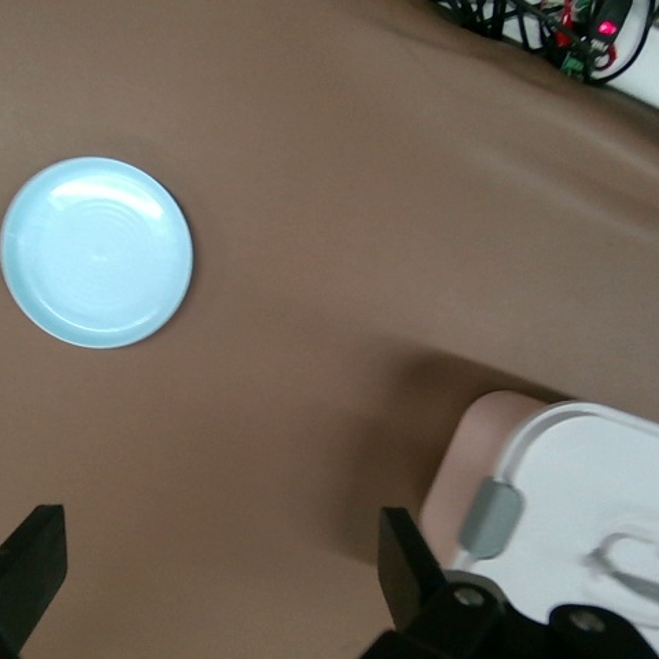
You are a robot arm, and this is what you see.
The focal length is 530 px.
<question>Tell me the horizontal and vertical moves to align the end effector with the blue plate at [96, 251].</question>
<answer>Left: 14.9 cm, up: 11.3 cm.</answer>
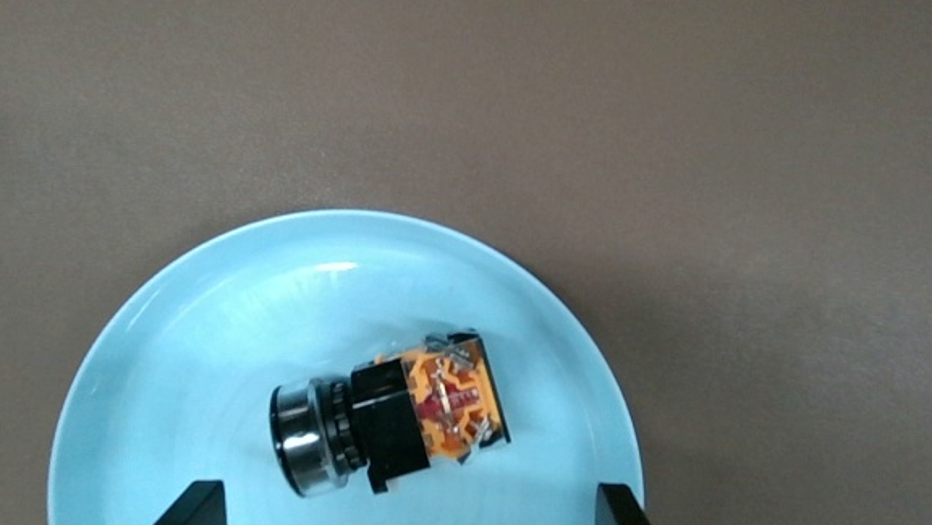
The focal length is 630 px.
<question>Tell me the horizontal and vertical moves to align the end effector with the light blue plate at [170, 371].</question>
<answer>Left: 7.9 cm, up: 3.0 cm.</answer>
